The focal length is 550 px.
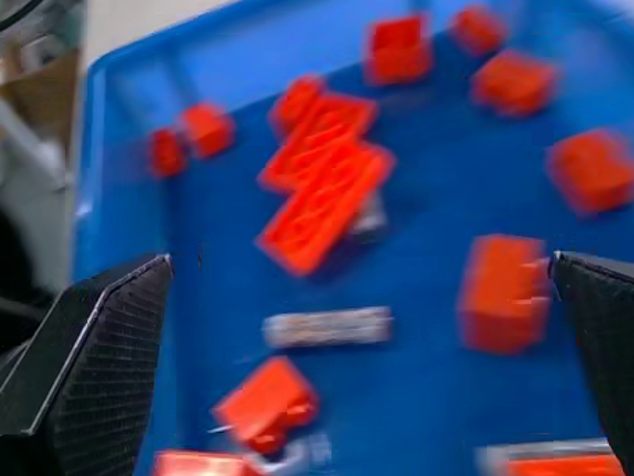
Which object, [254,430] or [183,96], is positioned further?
[183,96]

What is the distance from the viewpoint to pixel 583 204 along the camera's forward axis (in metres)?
0.219

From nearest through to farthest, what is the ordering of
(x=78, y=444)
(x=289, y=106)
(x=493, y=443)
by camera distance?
(x=78, y=444)
(x=493, y=443)
(x=289, y=106)

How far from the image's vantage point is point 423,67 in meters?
0.286

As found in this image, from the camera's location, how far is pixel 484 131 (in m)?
0.257

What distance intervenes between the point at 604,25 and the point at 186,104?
0.207 meters

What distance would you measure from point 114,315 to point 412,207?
187mm

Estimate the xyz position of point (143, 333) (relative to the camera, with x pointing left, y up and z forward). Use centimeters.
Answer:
(2.7, -1.5, 8.4)

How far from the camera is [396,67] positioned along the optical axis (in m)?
0.285

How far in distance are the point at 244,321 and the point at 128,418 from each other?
0.157m

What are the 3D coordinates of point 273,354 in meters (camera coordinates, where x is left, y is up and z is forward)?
(0.018, -0.047, 0.220)

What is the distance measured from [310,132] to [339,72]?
6.2 centimetres

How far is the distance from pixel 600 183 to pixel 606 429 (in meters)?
0.143

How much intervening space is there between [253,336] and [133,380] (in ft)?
0.492

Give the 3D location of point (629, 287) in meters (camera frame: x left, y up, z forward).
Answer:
(-0.045, -0.007, 0.082)

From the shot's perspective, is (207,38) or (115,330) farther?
(207,38)

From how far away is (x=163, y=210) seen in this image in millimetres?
282

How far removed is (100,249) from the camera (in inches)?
7.97

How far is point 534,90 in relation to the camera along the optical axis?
0.813 ft

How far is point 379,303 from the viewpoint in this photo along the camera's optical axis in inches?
8.76

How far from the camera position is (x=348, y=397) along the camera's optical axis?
20.4 centimetres

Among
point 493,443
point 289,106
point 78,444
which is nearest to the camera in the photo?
point 78,444

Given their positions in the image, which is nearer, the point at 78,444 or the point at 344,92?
the point at 78,444
